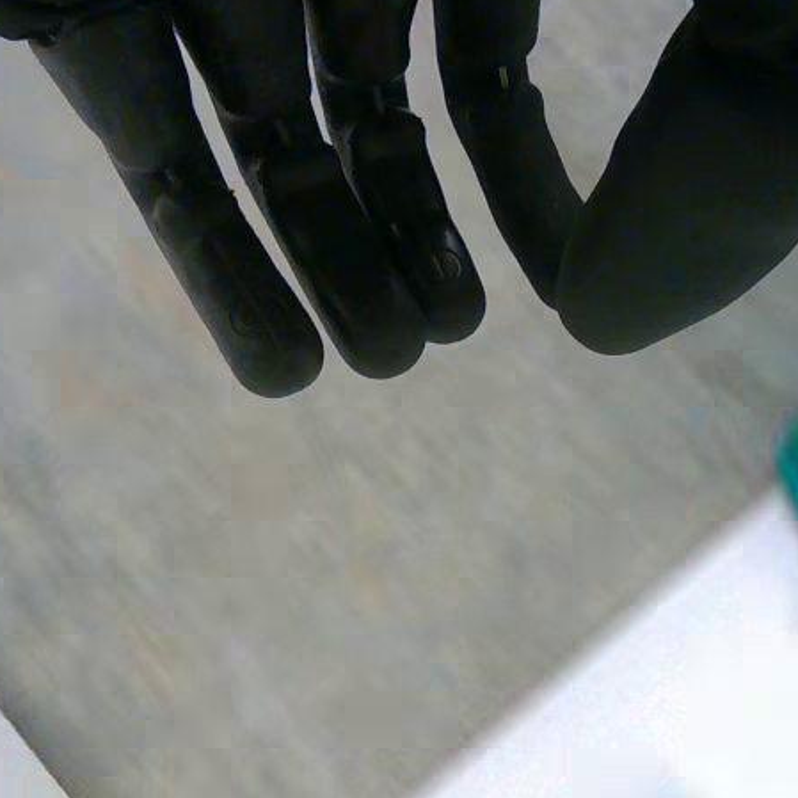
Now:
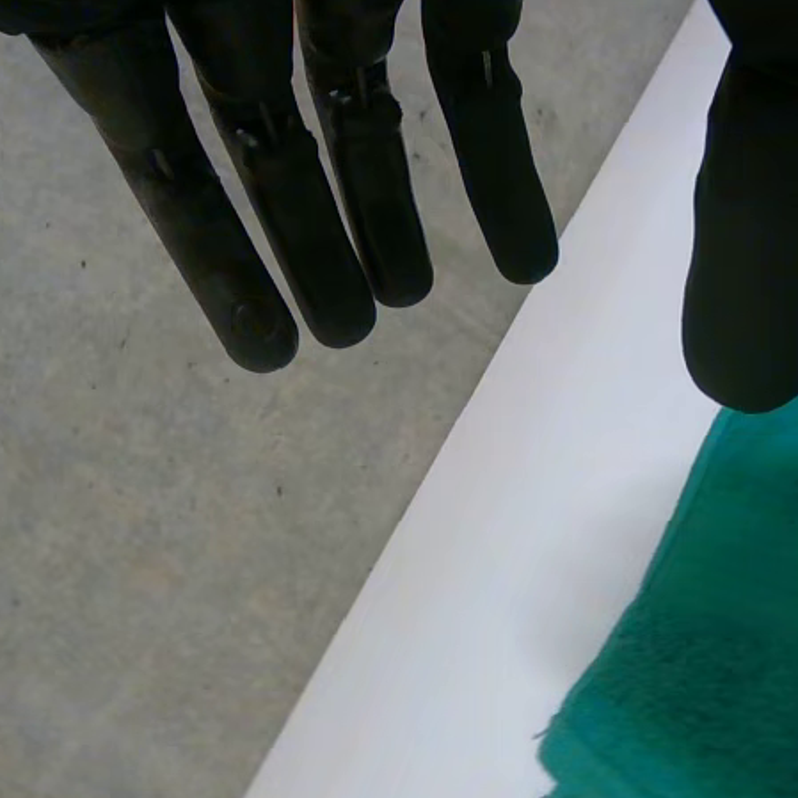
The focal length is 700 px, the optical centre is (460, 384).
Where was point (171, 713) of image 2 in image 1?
[345, 732]
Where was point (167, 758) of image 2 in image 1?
[326, 772]
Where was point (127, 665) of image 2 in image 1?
[325, 670]
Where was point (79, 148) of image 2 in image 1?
[457, 190]
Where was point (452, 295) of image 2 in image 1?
[745, 434]
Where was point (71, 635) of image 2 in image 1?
[292, 621]
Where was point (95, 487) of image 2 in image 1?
[359, 496]
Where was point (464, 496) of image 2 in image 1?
[713, 656]
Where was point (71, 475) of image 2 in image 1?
[345, 478]
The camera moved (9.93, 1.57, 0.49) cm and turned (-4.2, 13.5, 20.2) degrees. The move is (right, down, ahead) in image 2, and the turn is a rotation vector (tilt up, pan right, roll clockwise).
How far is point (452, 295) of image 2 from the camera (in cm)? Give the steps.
In image 1: (745, 434)
Lens distortion: small
Without the rotation = (745, 434) rotated by (4.2, -13.5, -20.2) degrees = (561, 314)
Disparity in x = 561 - 452 = 109 px
Pixels from centre = 561 - 460 = 101 px
Depth = (focal length * move right - pixels from centre * move ahead) / disparity = (700 * 9.93 - 101 * 0.49) / 109 = (6951 - 49.49) / 109 = 6901.51 / 109 = 63.3 cm
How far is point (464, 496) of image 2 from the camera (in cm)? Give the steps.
In image 1: (713, 656)
Lens distortion: small
Without the rotation = (713, 656) rotated by (4.2, -13.5, -20.2) degrees = (600, 517)
Disparity in x = 600 - 464 = 136 px
Pixels from centre = 600 - 460 = 140 px
Depth = (focal length * move right - pixels from centre * move ahead) / disparity = (700 * 9.93 - 140 * 0.49) / 136 = (6951 - 68.6) / 136 = 6882.4 / 136 = 50.6 cm
